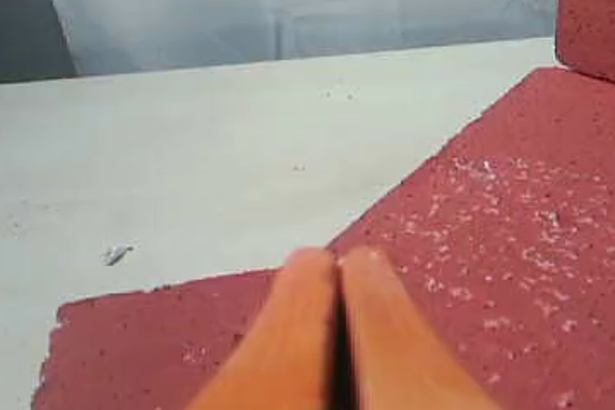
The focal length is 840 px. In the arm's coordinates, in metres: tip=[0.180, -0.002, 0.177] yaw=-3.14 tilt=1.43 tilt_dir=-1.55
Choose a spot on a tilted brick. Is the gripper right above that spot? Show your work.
Tilted brick: at (581, 251)
Spot straight below the gripper: below the image
Gap right in the image ≈ 0.074 m
Gap up in the image ≈ 0.131 m
Image right, in the arm's axes = (cos(yaw), sin(yaw)) = (cos(-3.14), sin(-3.14)) = (-1.000, -0.002)
Image up, in the arm's axes = (-sin(yaw), cos(yaw)) = (0.002, -1.000)
Move = gap right · image right + gap up · image up = 0.074 · (-1.000, -0.002) + 0.131 · (0.002, -1.000) = (-0.074, -0.131) m
Target = tip + move = (0.180, -0.002) + (-0.074, -0.131) = (0.106, -0.133) m
Distance to move = √((-0.074)² + (-0.131)²) = 0.150 m
Lined up (within 0.02 m)? 0.150 ≥ 0.02, so no
